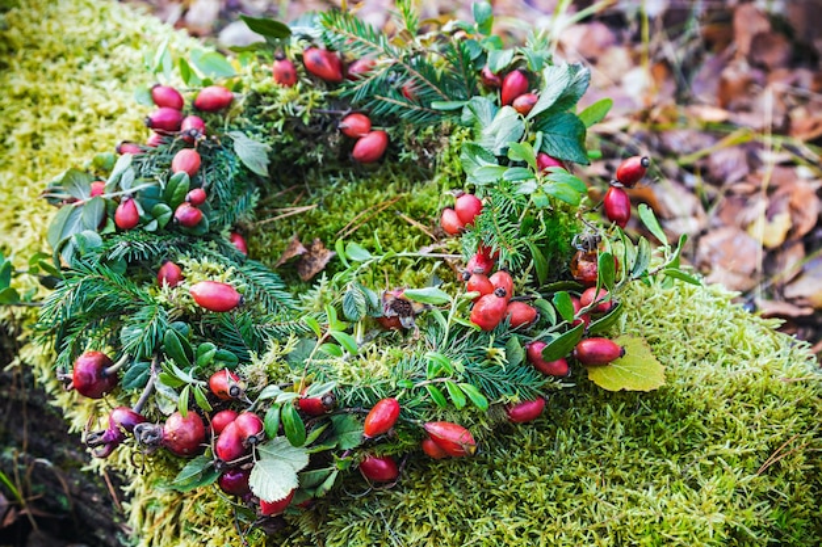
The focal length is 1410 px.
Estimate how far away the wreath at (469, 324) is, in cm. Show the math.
Edge pixels: (58, 362), (649, 162)
Real size ≈ 29.8 cm
Apparent size = sqrt((649 - 58)^2 + (362 - 162)^2) = 624 px
Distance = focal length * real size / apparent size = 1410 * 29.8 / 624 = 67.3 cm
